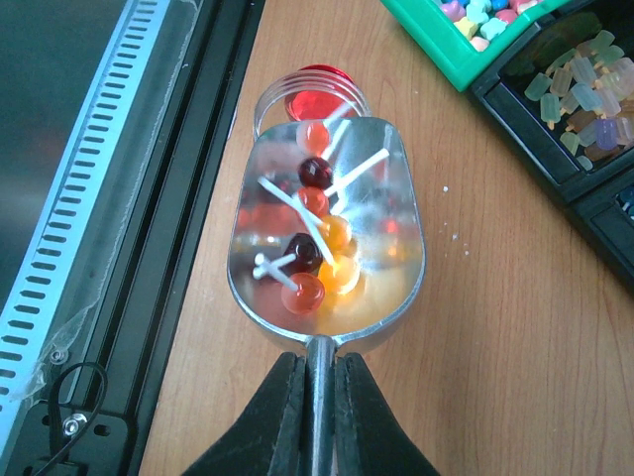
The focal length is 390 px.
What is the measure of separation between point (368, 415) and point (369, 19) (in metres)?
0.389

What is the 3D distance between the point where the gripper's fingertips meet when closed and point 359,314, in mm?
23

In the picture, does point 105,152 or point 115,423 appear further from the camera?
point 105,152

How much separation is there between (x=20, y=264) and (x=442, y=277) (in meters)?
0.322

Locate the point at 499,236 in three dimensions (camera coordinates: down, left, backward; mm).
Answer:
(-1, -145, -309)

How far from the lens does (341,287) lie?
0.399ft

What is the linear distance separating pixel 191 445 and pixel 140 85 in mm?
297

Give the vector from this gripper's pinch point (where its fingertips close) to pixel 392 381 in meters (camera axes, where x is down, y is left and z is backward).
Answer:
(0.068, -0.052, -0.180)

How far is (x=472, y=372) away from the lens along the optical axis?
0.278m

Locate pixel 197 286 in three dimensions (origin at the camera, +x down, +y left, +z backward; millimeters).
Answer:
(37, 90, -291)

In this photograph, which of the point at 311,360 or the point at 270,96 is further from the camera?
the point at 270,96

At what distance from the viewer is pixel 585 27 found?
31.9 cm

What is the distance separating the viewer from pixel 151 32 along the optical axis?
362 millimetres

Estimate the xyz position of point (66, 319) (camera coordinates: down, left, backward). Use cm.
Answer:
(6.0, 18.3, -28.0)

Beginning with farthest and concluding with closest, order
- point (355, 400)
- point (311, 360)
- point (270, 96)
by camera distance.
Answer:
point (270, 96), point (311, 360), point (355, 400)

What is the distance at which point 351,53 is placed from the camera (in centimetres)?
35.7

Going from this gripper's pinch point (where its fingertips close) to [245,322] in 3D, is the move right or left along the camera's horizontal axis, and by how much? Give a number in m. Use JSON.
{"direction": "left", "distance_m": 0.054}

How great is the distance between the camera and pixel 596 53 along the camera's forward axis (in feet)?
1.136

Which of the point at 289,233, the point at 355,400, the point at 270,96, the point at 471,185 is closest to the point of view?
the point at 355,400

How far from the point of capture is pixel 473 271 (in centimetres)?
30.0

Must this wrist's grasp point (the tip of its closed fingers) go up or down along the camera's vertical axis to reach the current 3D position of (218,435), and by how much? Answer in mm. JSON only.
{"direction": "down", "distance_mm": 101}

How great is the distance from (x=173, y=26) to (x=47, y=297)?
264 millimetres

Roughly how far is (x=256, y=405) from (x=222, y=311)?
0.230 m

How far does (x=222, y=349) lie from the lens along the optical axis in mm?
278

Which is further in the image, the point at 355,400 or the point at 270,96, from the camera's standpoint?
the point at 270,96

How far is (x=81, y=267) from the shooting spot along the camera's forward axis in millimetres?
292
